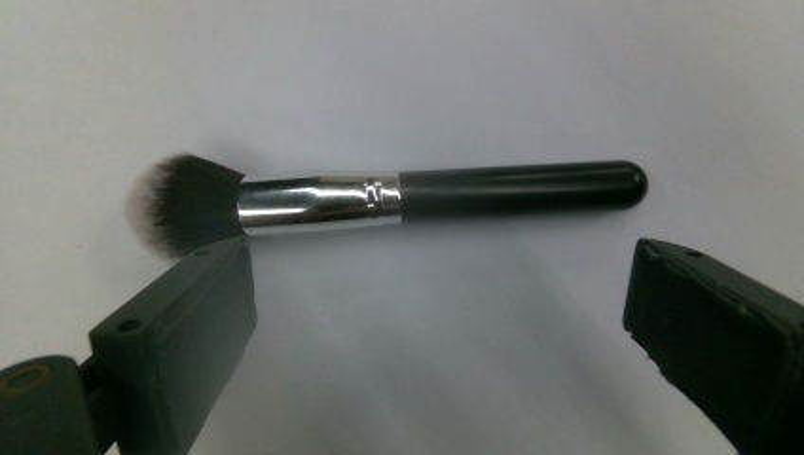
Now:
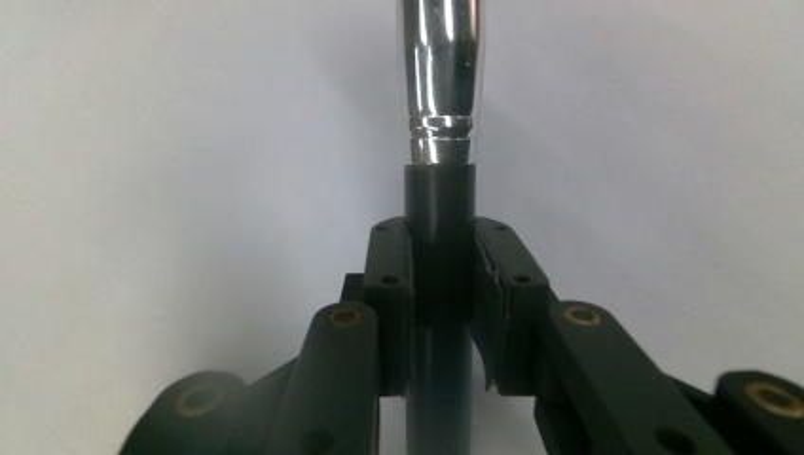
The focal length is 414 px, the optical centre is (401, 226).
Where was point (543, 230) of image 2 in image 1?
[509, 73]
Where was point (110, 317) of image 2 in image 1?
[99, 131]
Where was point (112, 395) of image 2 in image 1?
[108, 199]
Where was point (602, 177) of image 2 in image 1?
[573, 25]
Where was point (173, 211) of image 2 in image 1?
[152, 32]
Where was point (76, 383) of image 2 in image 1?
[74, 188]
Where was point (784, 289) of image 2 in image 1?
[713, 141]
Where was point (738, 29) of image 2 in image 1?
out of view
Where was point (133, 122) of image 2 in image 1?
out of view
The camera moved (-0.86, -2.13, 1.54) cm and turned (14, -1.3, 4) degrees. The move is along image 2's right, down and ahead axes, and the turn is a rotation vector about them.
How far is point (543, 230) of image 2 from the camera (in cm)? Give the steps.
Match in image 1: (509, 73)
Lens distortion: small
Corrected for the turn = (509, 73) rotated by (-14, 1.3, -4) degrees = (506, 173)
Shift in y = 173 - 230 = -57 px
Pixels from centre = 173 - 226 = -53 px
Depth = (focal length * move down - pixels from centre * move ahead) / shift = (414 * (-2.13) - (-53) * 1.54) / (-57) = (-881.82 - (-81.62)) / (-57) = -800.2 / (-57) = 14.0 cm
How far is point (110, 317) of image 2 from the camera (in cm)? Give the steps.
Match in image 1: (99, 131)
Lens distortion: small
Corrected for the turn = (99, 131) rotated by (-14, 1.3, -4) degrees = (117, 254)
Shift in y = 254 - 317 = -63 px
Pixels from centre = 254 - 226 = 28 px
Depth = (focal length * move down - pixels from centre * move ahead) / shift = (414 * (-2.13) - 28 * 1.54) / (-63) = (-881.82 - 43.12) / (-63) = -924.94 / (-63) = 14.7 cm
